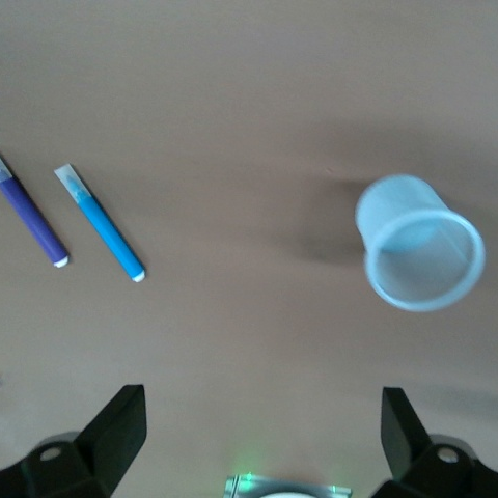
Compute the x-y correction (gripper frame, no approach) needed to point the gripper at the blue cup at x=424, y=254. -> 0.140 m to the right; 0.029 m up
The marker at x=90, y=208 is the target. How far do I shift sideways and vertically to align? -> 0.186 m to the left; 0.075 m up
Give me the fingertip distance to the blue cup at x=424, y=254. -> 0.273 m
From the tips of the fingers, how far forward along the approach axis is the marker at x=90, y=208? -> 0.236 m
